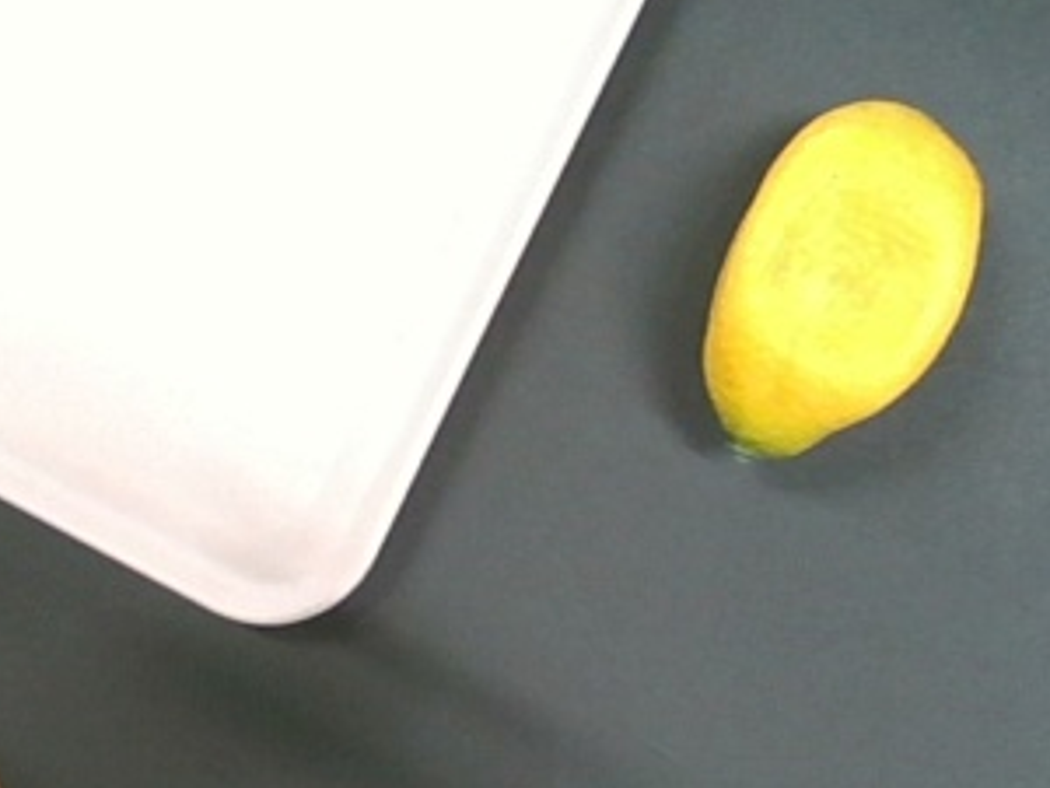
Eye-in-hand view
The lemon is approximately 5.3 centimeters in width.
